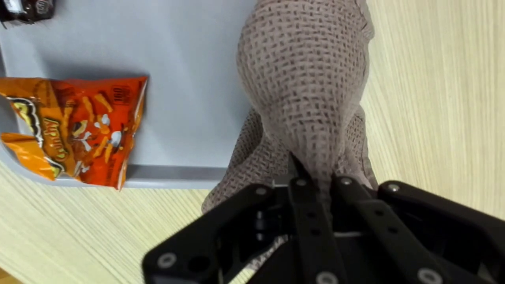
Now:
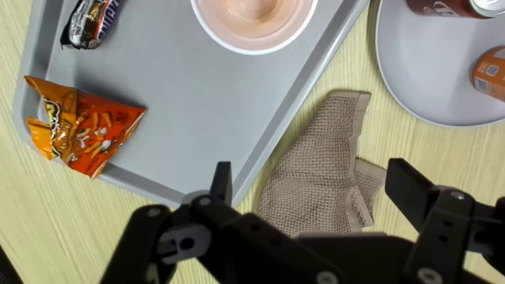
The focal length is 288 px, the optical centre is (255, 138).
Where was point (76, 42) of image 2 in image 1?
[17, 8]
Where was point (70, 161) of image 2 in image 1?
[81, 174]
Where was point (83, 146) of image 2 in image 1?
[88, 148]
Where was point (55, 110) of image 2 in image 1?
[28, 108]
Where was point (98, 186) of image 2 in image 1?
[130, 197]
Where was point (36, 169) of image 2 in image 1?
[52, 205]
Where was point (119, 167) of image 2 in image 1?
[145, 165]
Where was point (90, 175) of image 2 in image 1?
[114, 185]
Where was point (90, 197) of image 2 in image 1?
[126, 214]
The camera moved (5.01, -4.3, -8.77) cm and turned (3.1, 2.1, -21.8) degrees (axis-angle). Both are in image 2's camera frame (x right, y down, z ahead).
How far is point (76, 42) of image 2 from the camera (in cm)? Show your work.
Same point in image 1: (17, 8)
Lens distortion: small
With the camera's turn undone = (17, 8) rotated by (-3.1, -2.1, 21.8) degrees = (70, -57)
Disparity in y = -57 − 42 = -99 px
Pixels from centre = -57 − 138 = -195 px
Depth = (focal length × move down − pixels from centre × move ahead) / disparity = (288 × (-4.3) − (-195) × (-8.77)) / (-99) = (-1238.4 − 1710.15) / (-99) = -2948.55 / (-99) = 29.8 cm
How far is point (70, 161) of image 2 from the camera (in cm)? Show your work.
Same point in image 1: (81, 174)
Lens distortion: small
With the camera's turn undone = (81, 174) rotated by (-3.1, -2.1, 21.8) degrees = (62, 119)
Disparity in y = 119 − 161 = -42 px
Pixels from centre = 119 − 138 = -19 px
Depth = (focal length × move down − pixels from centre × move ahead) / disparity = (288 × (-4.3) − (-19) × (-8.77)) / (-42) = (-1238.4 − 166.63) / (-42) = -1405.03 / (-42) = 33.5 cm
